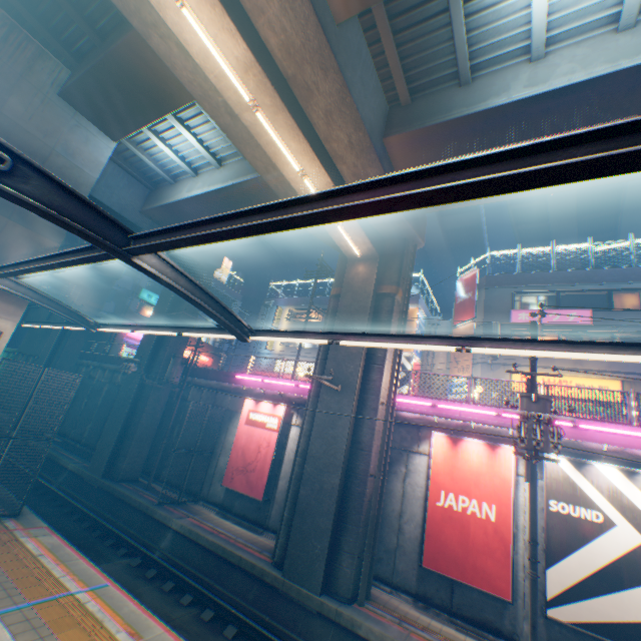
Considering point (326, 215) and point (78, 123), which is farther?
point (78, 123)

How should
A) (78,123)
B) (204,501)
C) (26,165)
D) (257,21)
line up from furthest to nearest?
(204,501) > (78,123) > (257,21) > (26,165)

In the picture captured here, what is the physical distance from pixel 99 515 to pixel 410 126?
70.4 ft

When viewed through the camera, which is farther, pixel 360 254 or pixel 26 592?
pixel 360 254

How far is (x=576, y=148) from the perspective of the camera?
2.20 metres

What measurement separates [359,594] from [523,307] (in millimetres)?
21476

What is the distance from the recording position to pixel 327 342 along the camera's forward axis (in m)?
6.31

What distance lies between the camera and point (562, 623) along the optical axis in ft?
30.4

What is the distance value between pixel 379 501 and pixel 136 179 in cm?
1968

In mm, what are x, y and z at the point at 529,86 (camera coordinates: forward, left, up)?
(8367, -5452, 6105)

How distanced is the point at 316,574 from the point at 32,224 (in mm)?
14985

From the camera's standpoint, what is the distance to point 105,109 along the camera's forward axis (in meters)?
11.6

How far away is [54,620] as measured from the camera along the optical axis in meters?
6.66

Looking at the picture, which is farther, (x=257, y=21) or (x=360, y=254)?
(x=360, y=254)

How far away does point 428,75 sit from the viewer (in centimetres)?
977

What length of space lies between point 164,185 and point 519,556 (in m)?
22.1

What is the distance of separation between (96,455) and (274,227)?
21.1 metres

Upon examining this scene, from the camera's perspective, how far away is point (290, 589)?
415 inches

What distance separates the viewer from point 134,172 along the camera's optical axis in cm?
1672

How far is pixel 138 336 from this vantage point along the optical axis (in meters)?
36.4

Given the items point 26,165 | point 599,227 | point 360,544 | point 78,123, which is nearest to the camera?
point 26,165

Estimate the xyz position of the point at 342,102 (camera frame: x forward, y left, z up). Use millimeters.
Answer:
(8586, -577, 5836)

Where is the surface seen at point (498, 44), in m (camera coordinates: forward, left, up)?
(8.70, -4.82, 7.49)
